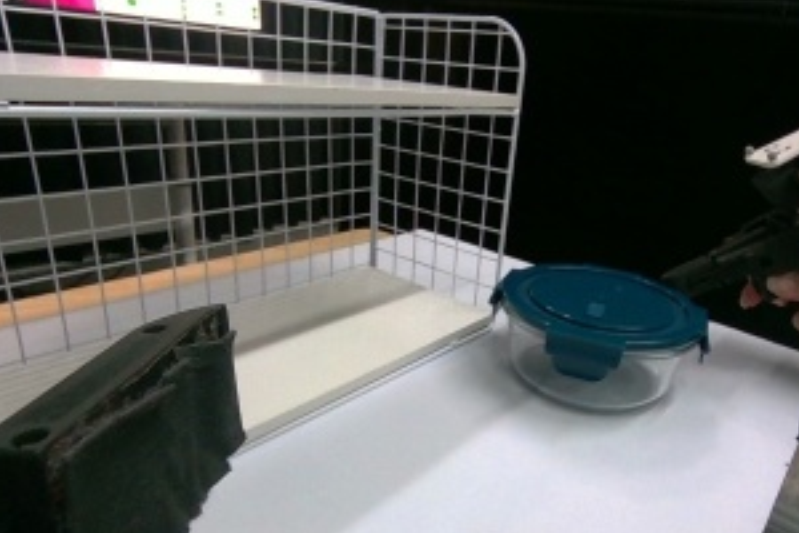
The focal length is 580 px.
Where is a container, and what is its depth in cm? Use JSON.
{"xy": [597, 331], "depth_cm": 38.4}
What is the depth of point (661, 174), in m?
1.24
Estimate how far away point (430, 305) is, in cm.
51.8
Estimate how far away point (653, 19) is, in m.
1.17
